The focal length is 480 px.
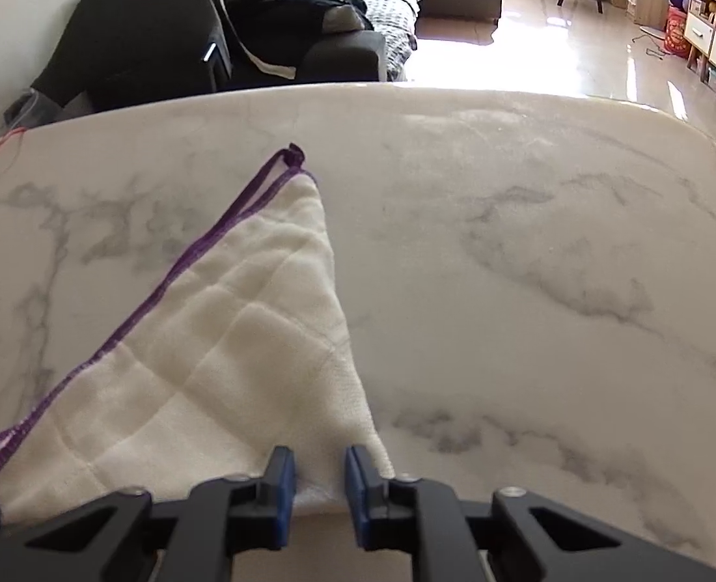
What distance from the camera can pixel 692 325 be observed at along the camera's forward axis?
8.05 inches

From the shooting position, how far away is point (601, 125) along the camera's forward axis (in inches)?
13.20

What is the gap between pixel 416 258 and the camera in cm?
24.4

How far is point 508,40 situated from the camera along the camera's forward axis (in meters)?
2.503

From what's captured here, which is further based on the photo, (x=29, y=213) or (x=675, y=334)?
(x=29, y=213)

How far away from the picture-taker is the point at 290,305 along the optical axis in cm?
19.7

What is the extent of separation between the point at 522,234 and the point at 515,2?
380.0cm

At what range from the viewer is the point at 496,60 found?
7.457ft

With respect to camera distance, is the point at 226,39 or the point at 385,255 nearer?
the point at 385,255

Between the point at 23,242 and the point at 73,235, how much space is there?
51mm

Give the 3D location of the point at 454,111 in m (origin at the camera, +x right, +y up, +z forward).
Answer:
(0.074, 0.137, 0.349)

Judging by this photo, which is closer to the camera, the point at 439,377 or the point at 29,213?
the point at 439,377

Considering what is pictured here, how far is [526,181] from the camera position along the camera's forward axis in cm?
28.5

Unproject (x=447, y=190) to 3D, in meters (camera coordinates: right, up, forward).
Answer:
(0.053, 0.060, 0.281)

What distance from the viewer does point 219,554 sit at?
0.060 meters

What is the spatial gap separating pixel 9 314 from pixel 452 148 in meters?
0.303

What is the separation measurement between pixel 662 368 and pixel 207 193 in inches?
10.94

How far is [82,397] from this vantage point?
178 millimetres

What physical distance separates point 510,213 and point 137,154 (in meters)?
0.282

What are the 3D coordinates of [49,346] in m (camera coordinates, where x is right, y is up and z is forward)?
(-0.165, -0.026, 0.222)

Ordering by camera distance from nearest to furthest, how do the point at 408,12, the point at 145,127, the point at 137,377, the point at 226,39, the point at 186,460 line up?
the point at 186,460 < the point at 137,377 < the point at 145,127 < the point at 226,39 < the point at 408,12

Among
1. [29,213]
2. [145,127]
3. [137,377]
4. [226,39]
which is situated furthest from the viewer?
[226,39]

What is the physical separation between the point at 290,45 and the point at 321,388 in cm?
107.2
